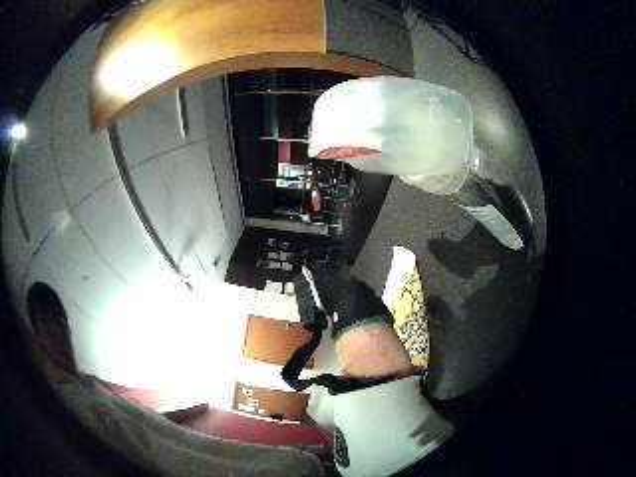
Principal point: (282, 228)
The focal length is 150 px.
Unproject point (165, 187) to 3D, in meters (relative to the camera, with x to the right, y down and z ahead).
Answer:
(-1.586, -0.552, 1.742)

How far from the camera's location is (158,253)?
67.28 inches

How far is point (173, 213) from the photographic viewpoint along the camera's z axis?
6.487ft

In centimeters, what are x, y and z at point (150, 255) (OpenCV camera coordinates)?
(-173.6, 36.0, 160.1)

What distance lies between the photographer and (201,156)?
2.325 meters

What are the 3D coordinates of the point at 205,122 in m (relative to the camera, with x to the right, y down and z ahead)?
(-1.333, -1.851, 2.161)

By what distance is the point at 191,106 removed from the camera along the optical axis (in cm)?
171.4

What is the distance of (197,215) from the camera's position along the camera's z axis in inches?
100.96

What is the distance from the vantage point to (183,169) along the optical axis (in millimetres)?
2004

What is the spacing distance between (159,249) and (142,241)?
0.314 m

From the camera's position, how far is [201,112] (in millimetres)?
1973

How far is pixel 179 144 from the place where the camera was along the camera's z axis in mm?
1775

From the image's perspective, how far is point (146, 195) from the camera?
1.441 metres

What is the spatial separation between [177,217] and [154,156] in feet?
3.210
